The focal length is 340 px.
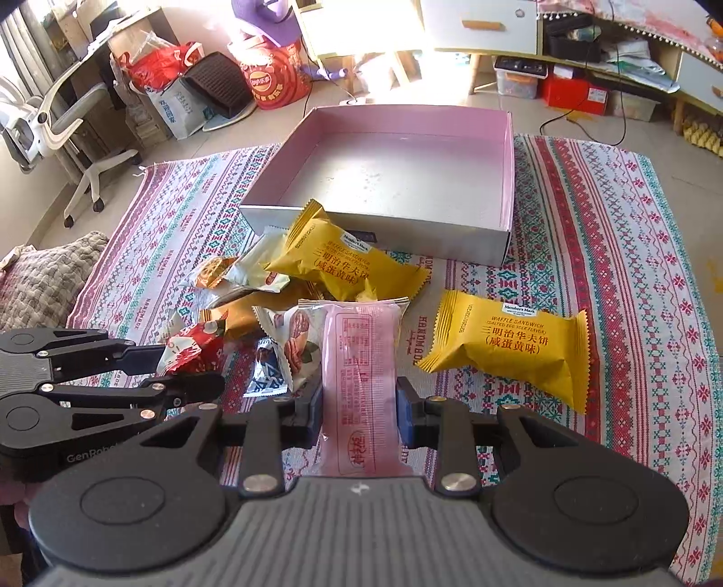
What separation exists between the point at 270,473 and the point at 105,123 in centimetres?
222.1

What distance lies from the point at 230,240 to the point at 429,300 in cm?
23.6

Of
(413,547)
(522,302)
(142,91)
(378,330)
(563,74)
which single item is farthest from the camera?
(142,91)

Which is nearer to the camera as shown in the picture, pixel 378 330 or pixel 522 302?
pixel 378 330

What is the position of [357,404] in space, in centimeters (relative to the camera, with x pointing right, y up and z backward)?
(-0.1, -3.8, -12.6)

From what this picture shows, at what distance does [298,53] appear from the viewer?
1.07 m

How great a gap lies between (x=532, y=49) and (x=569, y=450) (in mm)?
1192

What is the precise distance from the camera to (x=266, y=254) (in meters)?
0.28

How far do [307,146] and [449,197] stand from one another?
0.20m

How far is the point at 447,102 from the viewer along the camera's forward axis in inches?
38.19

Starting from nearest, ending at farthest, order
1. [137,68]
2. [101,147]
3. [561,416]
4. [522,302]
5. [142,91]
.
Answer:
[561,416] → [522,302] → [137,68] → [142,91] → [101,147]

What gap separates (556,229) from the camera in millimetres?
274

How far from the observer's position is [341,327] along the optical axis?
0.14 m

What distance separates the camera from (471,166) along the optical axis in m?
0.33

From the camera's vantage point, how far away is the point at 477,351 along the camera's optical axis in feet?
0.64

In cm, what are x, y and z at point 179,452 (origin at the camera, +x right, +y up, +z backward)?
(-3.9, -3.2, -6.1)

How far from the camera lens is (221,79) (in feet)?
3.71

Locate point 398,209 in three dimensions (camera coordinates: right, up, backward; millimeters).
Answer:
(39, 96, -321)

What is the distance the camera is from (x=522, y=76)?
847 mm

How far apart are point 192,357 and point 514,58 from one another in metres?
1.23

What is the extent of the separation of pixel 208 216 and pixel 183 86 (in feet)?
4.05

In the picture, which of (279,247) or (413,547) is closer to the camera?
(413,547)

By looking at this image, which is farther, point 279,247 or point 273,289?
point 279,247
